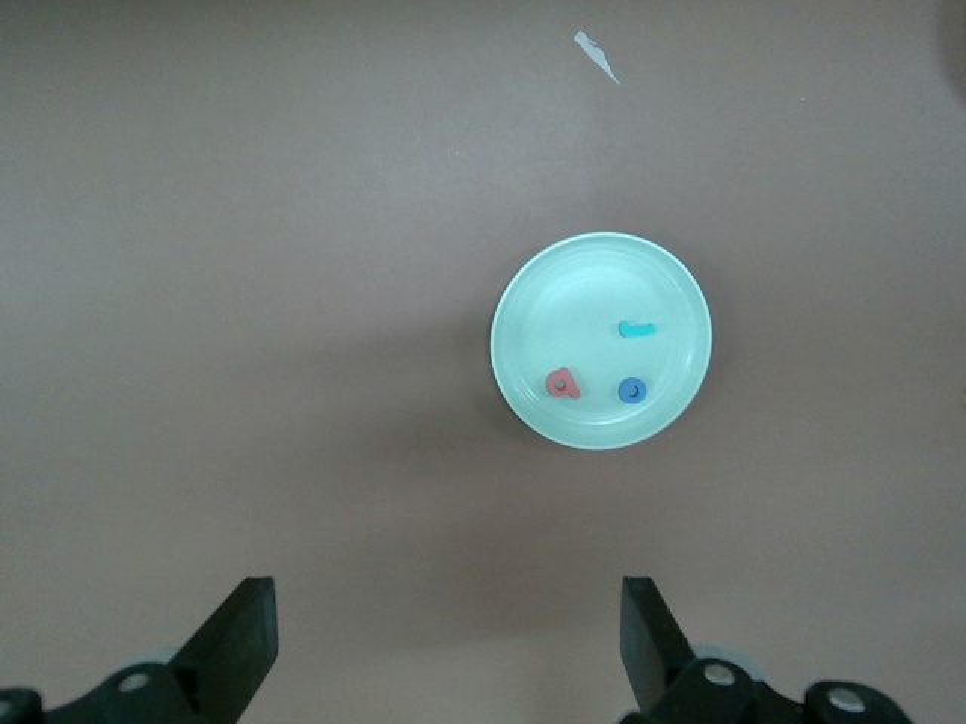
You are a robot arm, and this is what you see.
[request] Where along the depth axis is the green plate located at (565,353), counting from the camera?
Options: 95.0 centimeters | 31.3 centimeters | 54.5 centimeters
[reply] 54.5 centimeters
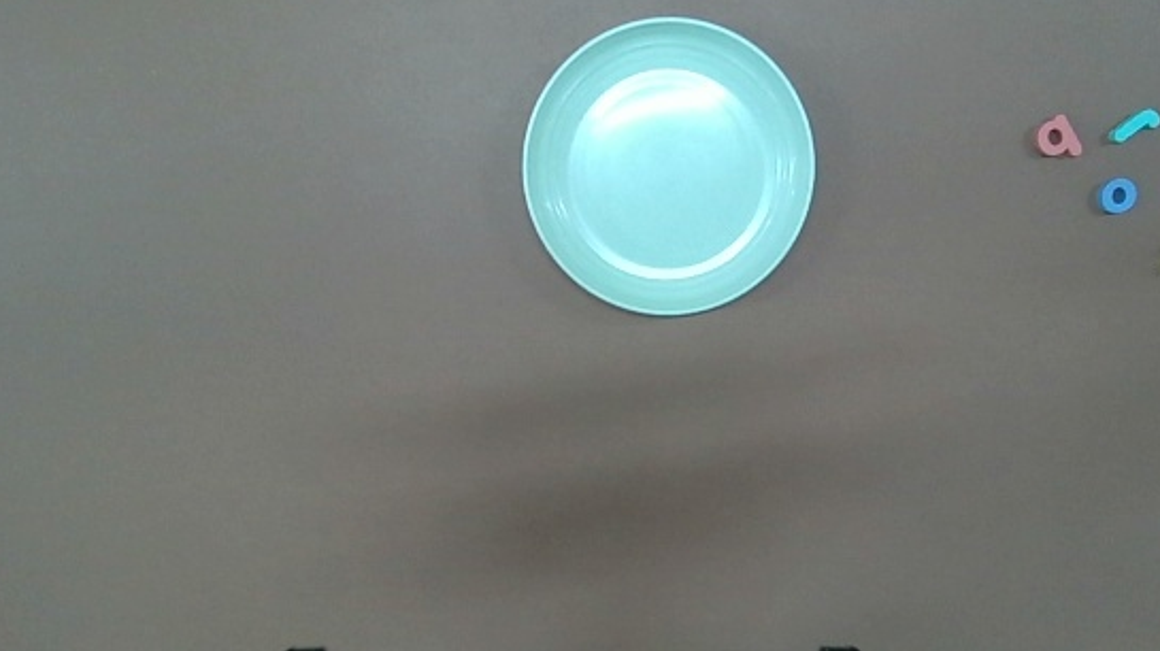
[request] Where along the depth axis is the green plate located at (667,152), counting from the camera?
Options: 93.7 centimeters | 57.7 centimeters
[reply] 57.7 centimeters
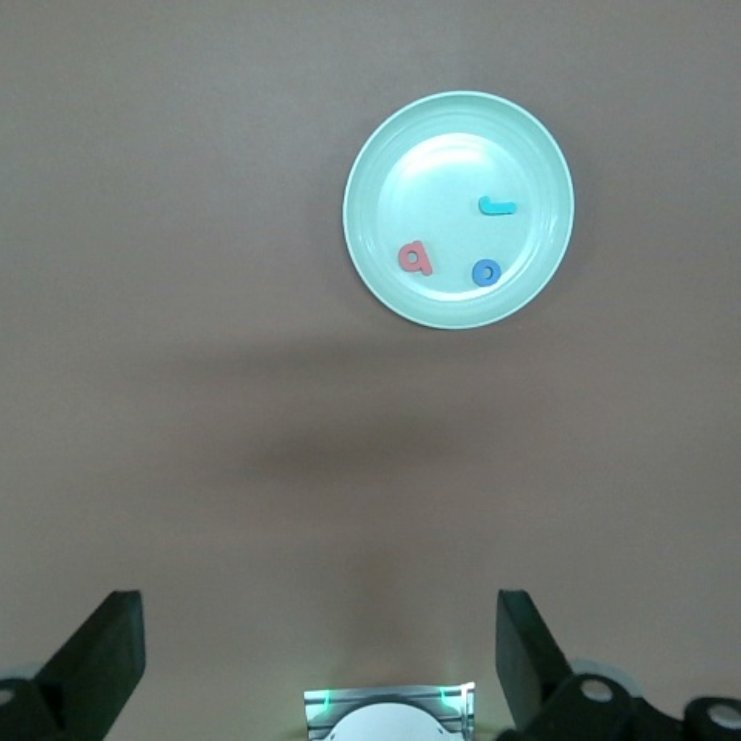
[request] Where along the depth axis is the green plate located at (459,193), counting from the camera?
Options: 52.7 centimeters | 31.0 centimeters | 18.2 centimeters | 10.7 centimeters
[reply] 52.7 centimeters
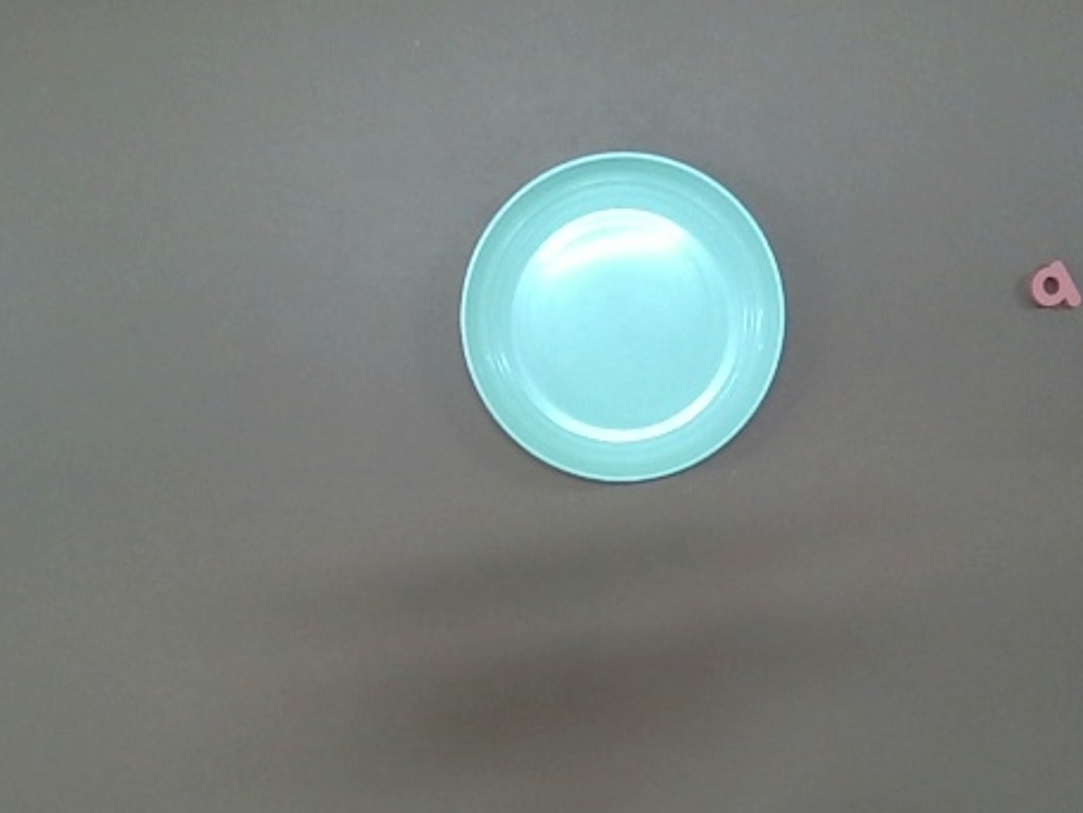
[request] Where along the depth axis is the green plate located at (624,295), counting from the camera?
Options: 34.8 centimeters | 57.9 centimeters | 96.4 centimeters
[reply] 57.9 centimeters
